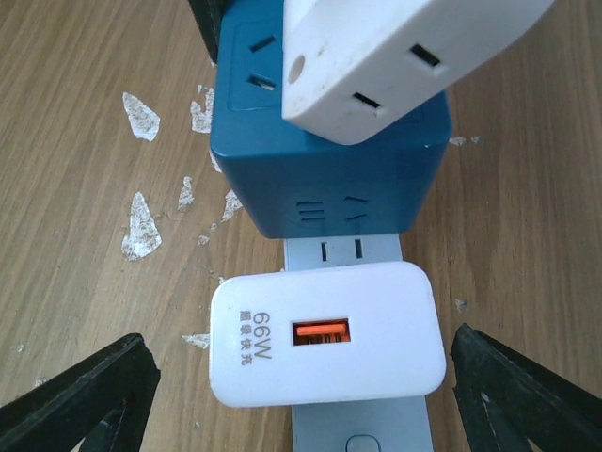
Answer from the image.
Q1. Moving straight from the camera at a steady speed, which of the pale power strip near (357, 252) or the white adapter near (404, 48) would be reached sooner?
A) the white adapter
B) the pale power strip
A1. A)

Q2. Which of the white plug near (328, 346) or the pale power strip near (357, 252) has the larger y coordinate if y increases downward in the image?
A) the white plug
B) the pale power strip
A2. A)

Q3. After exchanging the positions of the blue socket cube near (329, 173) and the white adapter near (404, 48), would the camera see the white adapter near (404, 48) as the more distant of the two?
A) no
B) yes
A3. B)

